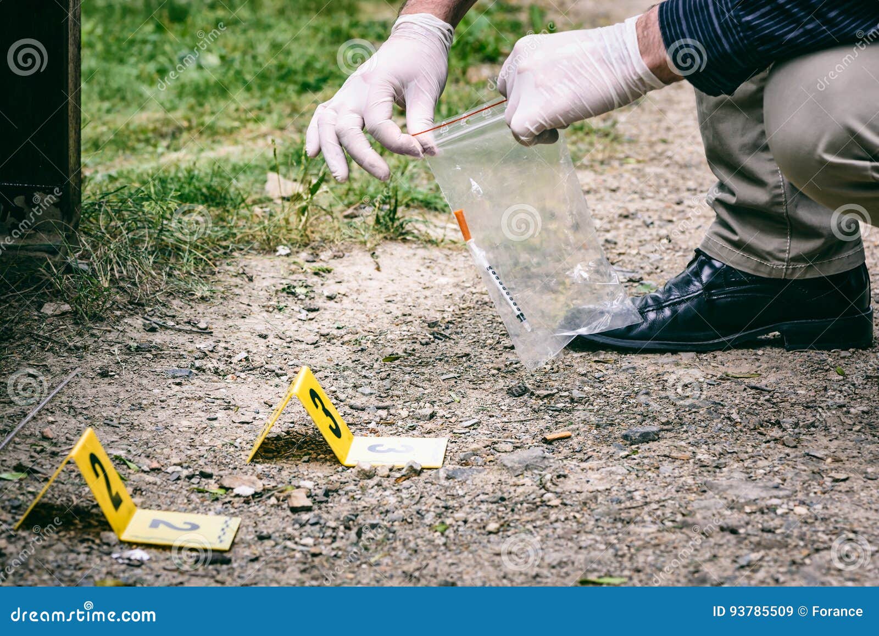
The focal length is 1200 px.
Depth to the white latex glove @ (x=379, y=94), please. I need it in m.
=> About 1.069 meters.
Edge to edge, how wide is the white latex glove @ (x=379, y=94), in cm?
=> About 10.0 centimeters.
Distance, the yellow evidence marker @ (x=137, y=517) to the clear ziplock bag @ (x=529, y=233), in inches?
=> About 17.8 inches.
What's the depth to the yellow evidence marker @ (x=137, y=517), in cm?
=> About 90.9 centimeters.
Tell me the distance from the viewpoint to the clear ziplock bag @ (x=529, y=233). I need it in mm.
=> About 1137 millimeters.
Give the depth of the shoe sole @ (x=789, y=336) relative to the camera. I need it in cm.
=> About 114.8 centimeters.
